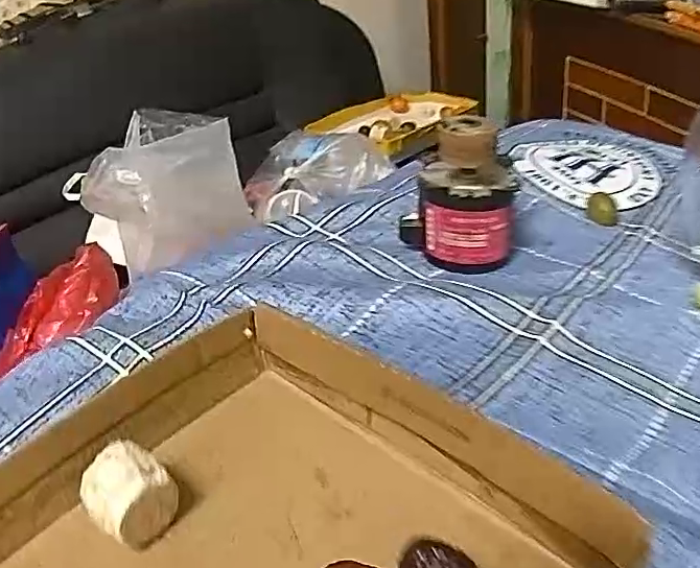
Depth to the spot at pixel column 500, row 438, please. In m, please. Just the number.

0.215

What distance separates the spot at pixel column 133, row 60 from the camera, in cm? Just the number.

104.0

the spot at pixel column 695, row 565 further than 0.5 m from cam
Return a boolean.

False

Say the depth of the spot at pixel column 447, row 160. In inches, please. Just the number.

14.0

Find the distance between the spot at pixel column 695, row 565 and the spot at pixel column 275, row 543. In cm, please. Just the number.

16.4

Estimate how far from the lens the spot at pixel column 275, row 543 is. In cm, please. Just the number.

22.4

